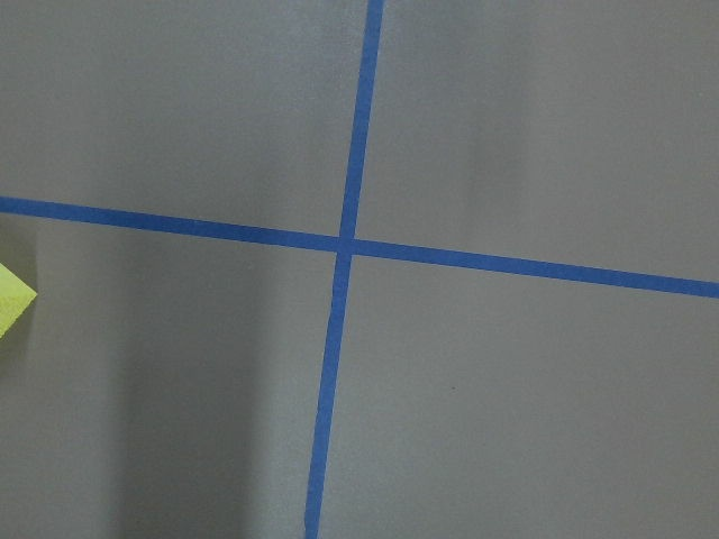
Q: camera to the yellow block at (12, 302) distance pls
I need it in metres. A rough figure will do.
A: 0.31m
Q: Camera distance of the point at (9, 222) in metres? A rough figure will do.
A: 0.32m
Q: How far away does the point at (470, 164) sit from the point where this was shot in metres? A rough figure will do.
A: 0.34m
Q: What depth does the camera see the point at (134, 299) at in metres? A rough figure will do.
A: 0.33m
Q: Estimate the distance between the camera and the point at (613, 199). I need it in metres. A rough figure will do.
A: 0.34m
Q: Determine the distance from the yellow block at (12, 302) to the point at (9, 222). I need it in metres. A rough figure will do.
A: 0.05m
Q: Estimate the camera's range to the point at (51, 494). I need it in metres. A rough figure will do.
A: 0.33m
